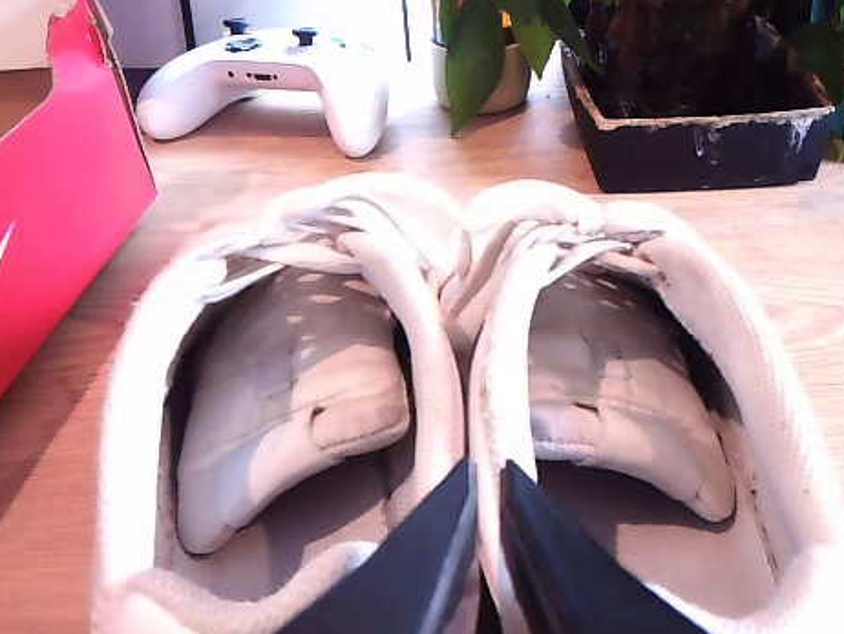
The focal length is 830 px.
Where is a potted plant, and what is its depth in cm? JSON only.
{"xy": [691, 95], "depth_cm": 47.2}
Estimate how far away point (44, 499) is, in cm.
27.7
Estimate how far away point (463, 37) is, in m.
0.47
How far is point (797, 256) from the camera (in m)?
0.38
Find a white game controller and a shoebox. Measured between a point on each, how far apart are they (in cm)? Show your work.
White game controller: pixel (232, 68), depth ≈ 48.9 cm
Shoebox: pixel (17, 181), depth ≈ 28.9 cm
Offset across the image ≈ 9.8 cm
Depth offset = 48.9 − 28.9 = 20.0 cm
Total distance = √(offset across the image² + depth offset²) = √(9.8² + 20.0²) = 22.3 cm
